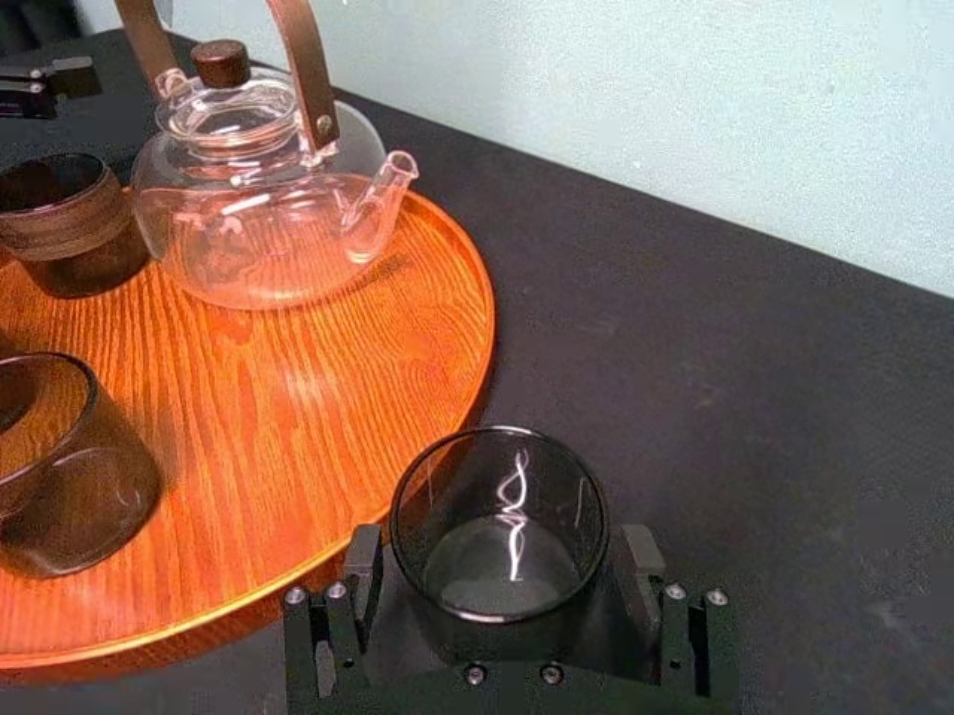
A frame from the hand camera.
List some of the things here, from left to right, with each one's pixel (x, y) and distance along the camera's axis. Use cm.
clear glass teapot: [257, 188]; 28.6 cm
round wooden tray: [273, 435]; 26.8 cm

